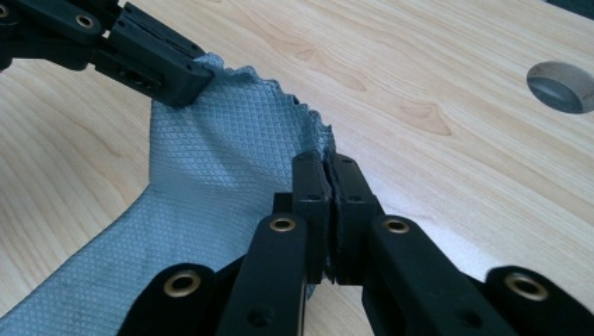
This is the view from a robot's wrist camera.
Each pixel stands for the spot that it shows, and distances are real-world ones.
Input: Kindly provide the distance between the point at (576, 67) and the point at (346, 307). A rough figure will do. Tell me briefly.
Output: Estimated: 252 millimetres.
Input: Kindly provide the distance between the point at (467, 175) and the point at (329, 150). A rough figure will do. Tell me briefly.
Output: Estimated: 131 millimetres.
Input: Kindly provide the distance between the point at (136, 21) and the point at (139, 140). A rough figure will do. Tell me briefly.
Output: Estimated: 117 millimetres.
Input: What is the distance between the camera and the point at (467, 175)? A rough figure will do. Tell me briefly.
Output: Its depth is about 194 millimetres.
